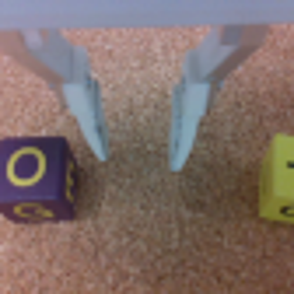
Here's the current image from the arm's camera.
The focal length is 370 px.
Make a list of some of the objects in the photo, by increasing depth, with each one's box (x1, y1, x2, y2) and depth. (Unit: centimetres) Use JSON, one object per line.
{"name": "yellow letter cube", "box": [259, 133, 294, 224], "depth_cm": 18.0}
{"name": "purple letter cube", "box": [0, 136, 77, 224], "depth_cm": 18.2}

